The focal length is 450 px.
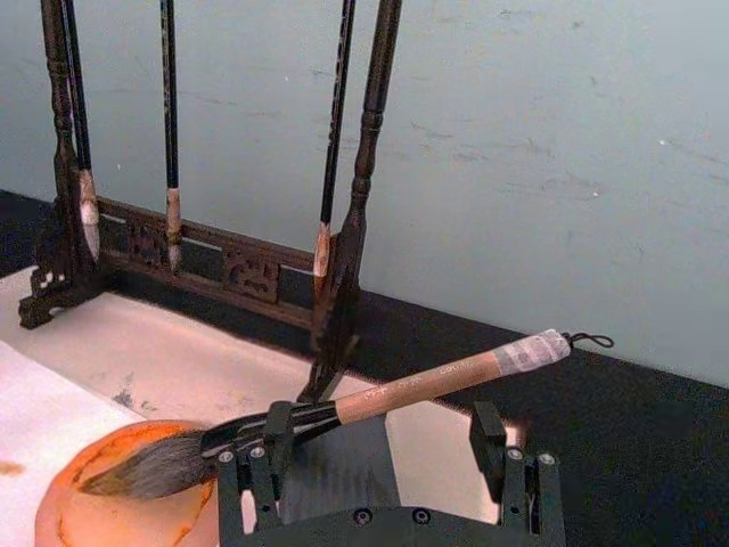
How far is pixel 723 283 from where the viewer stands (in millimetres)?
393

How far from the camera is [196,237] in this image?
342 millimetres

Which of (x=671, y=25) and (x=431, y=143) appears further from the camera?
(x=431, y=143)

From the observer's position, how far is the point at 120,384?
12.90 inches

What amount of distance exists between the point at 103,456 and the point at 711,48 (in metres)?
0.498

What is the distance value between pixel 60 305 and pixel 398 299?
0.326 meters

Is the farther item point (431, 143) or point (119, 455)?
point (431, 143)

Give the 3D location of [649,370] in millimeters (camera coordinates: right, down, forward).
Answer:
(275, 92, 425)

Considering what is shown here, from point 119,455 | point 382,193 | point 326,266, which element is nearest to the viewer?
point 119,455

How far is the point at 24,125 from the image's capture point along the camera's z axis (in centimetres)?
60.4

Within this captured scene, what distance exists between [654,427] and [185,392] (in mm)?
366

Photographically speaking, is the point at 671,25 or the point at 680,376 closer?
the point at 671,25

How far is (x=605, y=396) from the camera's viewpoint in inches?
15.07

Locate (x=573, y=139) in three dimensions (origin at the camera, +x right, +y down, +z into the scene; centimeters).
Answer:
(18.5, -11.8, 39.0)

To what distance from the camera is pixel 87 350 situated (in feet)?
1.169

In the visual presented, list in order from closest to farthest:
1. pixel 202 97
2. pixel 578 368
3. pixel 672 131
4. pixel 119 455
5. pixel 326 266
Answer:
1. pixel 119 455
2. pixel 326 266
3. pixel 672 131
4. pixel 578 368
5. pixel 202 97

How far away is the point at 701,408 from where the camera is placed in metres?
0.382

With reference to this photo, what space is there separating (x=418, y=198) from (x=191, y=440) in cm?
31.7

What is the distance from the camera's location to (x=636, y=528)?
0.275 meters

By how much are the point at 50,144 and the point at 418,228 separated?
51.3 cm

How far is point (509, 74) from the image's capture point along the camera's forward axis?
15.28 inches

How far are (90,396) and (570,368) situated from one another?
397 millimetres

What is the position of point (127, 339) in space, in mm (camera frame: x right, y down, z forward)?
(-197, 55, 375)
